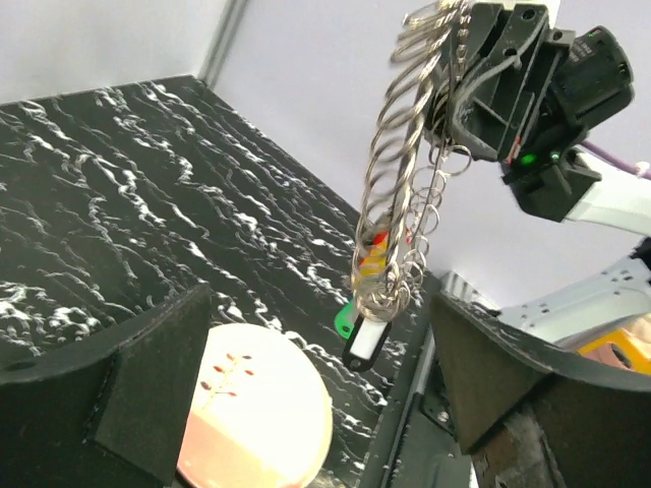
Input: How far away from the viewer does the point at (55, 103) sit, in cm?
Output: 61.7 centimetres.
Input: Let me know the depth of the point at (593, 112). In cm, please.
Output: 32.6 centimetres.
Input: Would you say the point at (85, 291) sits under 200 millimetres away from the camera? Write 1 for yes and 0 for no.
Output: 0
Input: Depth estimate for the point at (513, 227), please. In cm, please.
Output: 83.0 centimetres.
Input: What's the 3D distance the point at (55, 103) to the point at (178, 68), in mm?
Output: 295 millimetres.
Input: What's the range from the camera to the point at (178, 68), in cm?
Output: 84.3 centimetres.
